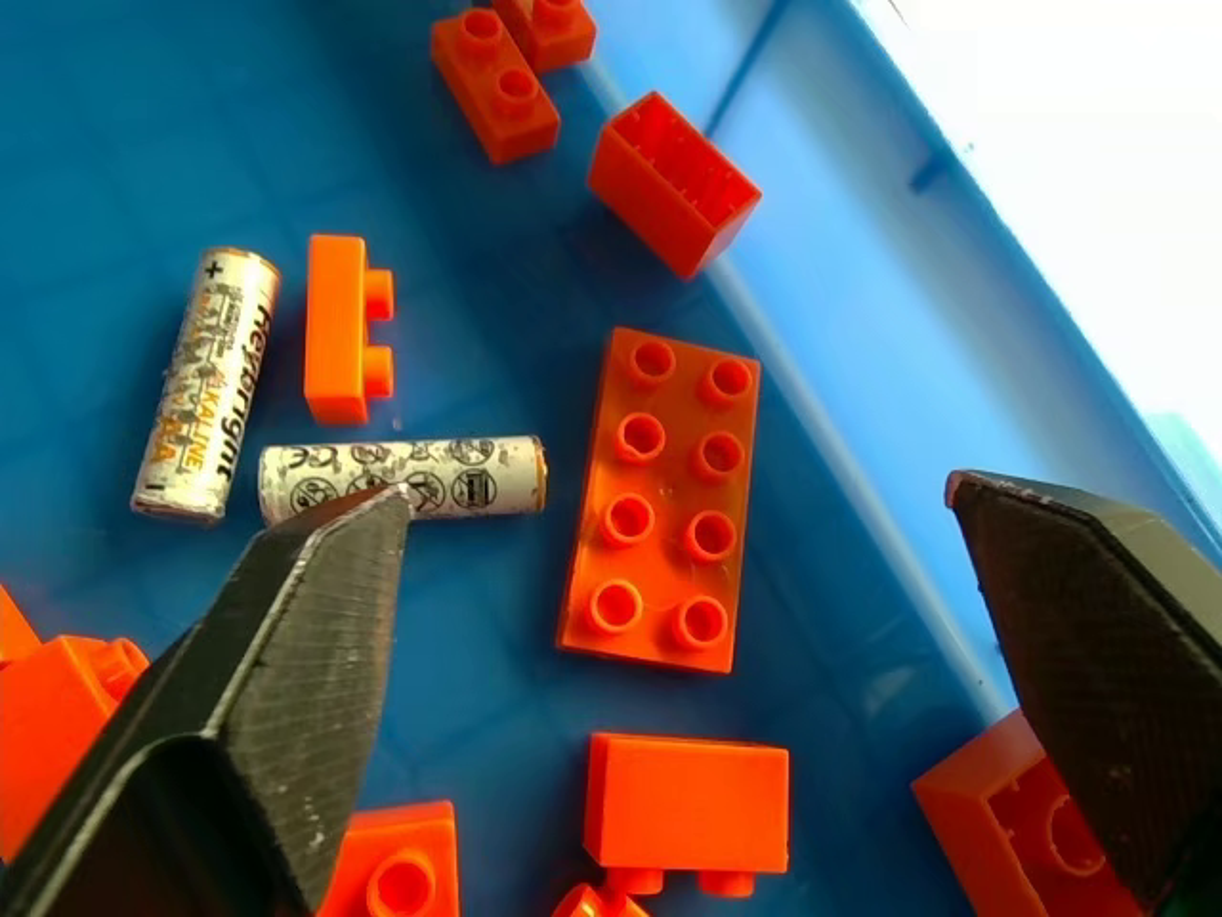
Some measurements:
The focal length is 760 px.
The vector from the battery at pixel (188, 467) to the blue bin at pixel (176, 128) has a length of 8 centimeters.
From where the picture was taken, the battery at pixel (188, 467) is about 12 centimeters away.
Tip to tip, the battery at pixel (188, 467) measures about 5 centimeters.
